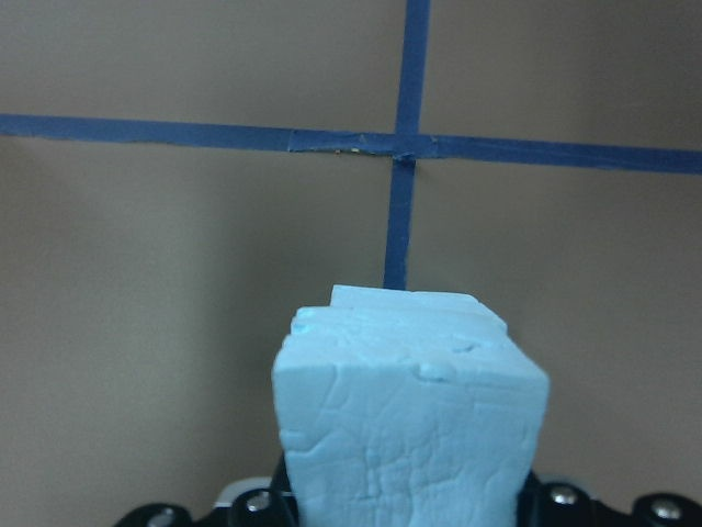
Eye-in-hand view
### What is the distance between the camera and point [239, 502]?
10.6 cm

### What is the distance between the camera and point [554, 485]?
11.1 cm

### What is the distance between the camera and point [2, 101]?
22.1 cm

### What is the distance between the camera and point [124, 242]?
22.6 cm

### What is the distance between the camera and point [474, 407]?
11.9 cm

